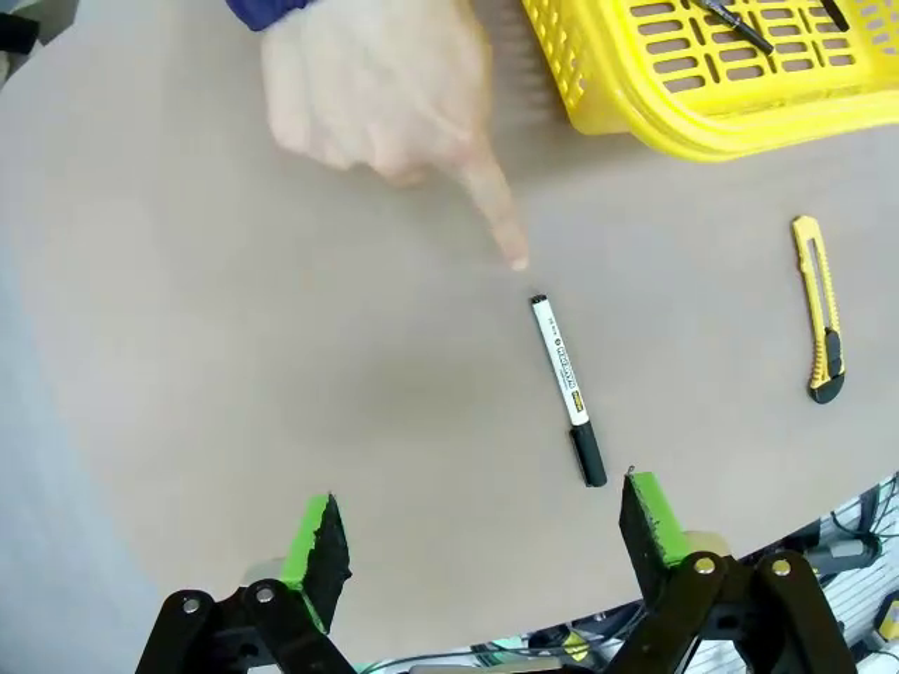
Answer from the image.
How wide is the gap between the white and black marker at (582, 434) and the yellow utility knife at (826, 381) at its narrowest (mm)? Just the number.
174
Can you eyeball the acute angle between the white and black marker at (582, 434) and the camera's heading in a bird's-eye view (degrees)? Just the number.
25
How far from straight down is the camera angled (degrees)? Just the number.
12
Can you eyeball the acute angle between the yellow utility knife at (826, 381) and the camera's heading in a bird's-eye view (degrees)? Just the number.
20
